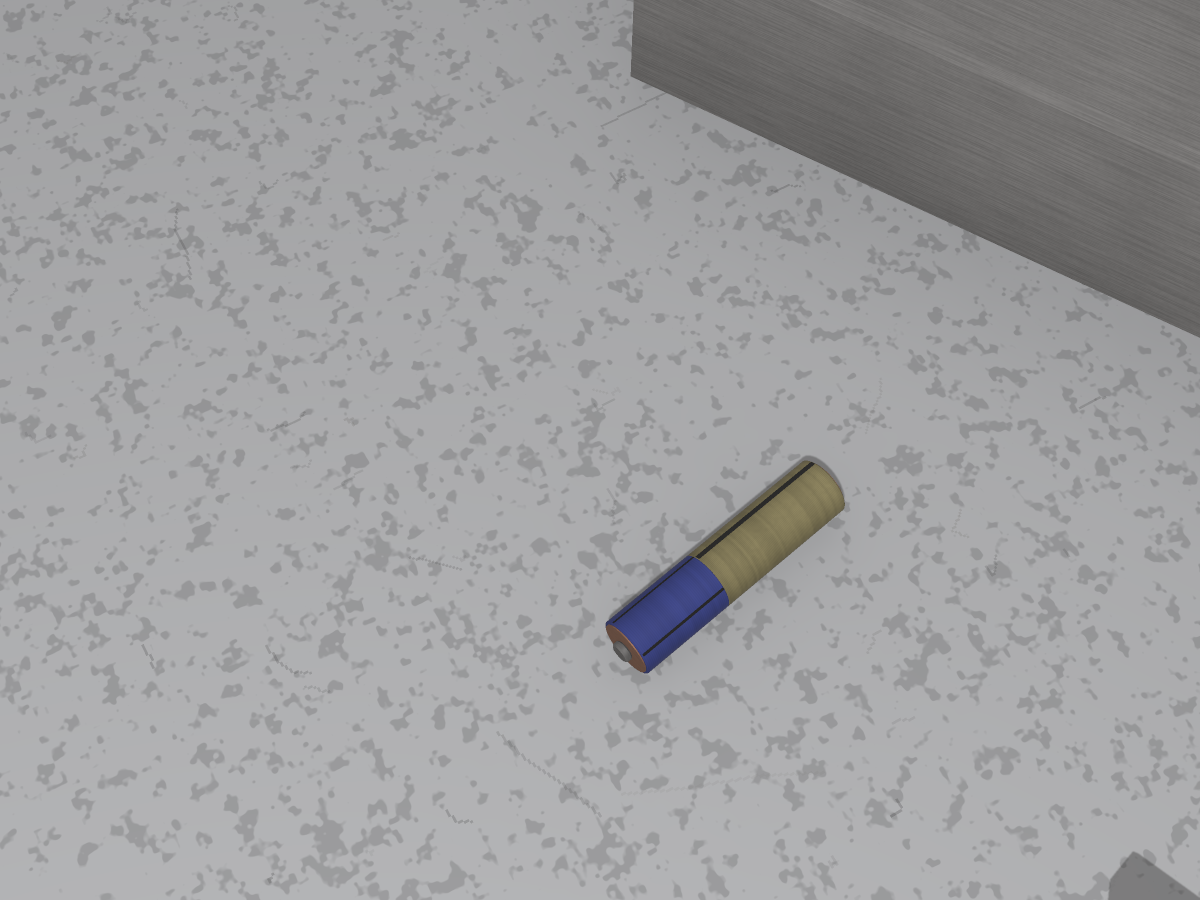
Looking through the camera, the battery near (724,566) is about 274 millimeters away.
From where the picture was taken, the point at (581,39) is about 333 millimeters away.
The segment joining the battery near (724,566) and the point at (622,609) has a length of 18 millimeters.
